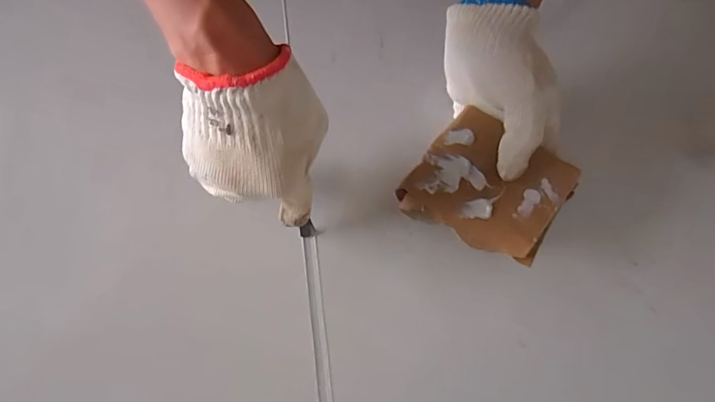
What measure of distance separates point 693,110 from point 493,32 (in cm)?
23.8

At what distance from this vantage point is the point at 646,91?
0.43 metres

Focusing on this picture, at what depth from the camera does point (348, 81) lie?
43.2 cm

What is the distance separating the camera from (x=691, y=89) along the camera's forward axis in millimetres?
421

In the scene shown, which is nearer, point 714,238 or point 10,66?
point 714,238

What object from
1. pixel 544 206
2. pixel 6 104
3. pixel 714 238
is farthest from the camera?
pixel 6 104

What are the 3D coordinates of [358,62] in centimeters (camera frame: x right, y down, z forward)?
(0.1, -13.7, 43.5)

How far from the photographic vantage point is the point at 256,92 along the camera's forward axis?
262 mm

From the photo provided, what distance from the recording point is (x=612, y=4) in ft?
1.52

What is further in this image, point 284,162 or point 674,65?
point 674,65

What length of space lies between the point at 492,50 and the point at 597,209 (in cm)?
20.5

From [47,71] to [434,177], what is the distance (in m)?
0.53

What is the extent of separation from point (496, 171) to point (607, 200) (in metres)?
0.14

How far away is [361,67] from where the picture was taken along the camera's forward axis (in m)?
0.43

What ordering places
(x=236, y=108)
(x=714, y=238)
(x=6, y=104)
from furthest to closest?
(x=6, y=104) > (x=714, y=238) > (x=236, y=108)

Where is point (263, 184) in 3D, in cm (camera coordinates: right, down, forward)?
(-6.2, -1.1, 28.9)

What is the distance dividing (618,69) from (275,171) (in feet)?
1.23

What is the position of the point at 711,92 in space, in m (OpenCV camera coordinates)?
(0.338, -0.104, 0.418)

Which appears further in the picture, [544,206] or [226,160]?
[544,206]

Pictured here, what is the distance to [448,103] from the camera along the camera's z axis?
43.8cm

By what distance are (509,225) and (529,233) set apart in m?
0.02

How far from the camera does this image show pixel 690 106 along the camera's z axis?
1.357ft

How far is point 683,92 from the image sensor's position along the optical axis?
42.1 cm
